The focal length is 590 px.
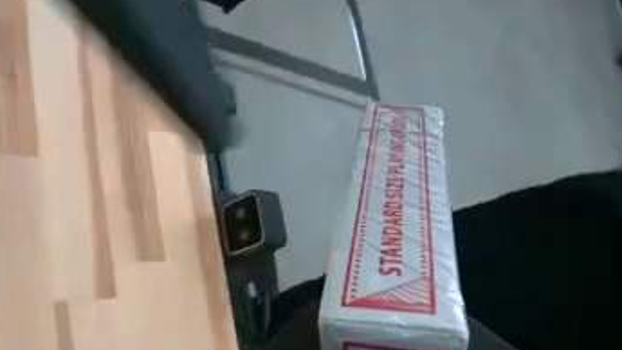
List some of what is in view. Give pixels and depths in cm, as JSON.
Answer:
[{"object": "deck", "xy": [386, 336], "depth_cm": 7.3}]

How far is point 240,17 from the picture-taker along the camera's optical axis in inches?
79.30

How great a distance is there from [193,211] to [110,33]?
1.247ft

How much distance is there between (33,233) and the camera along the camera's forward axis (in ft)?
1.26

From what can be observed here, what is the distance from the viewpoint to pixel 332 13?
95.64 inches

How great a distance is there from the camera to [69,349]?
0.37m

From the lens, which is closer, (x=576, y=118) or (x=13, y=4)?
(x=13, y=4)

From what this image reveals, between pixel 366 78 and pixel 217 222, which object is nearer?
pixel 217 222

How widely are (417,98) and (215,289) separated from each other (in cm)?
231.1

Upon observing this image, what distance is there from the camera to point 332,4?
2.46m

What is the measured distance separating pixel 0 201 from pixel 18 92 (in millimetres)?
83

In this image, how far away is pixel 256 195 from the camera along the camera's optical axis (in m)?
0.46

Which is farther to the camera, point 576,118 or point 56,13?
point 576,118

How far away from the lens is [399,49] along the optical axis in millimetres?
2704

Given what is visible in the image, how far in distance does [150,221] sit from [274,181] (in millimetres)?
1393

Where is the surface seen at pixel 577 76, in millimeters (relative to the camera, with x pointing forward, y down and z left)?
(4532, -754, -2061)

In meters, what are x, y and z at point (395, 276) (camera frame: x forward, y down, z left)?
(0.082, 0.014, -0.012)

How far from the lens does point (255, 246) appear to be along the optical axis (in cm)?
46.1
